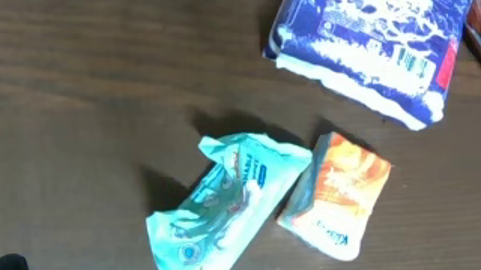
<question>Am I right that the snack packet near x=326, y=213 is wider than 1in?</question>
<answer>Yes.</answer>
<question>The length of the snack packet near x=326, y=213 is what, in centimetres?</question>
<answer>7.3cm.</answer>
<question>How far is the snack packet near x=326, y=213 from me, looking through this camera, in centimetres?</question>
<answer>31.8cm.</answer>
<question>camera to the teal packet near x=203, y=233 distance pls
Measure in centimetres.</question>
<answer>29.5cm.</answer>
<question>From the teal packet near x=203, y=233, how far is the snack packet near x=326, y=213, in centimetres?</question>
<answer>8.1cm.</answer>
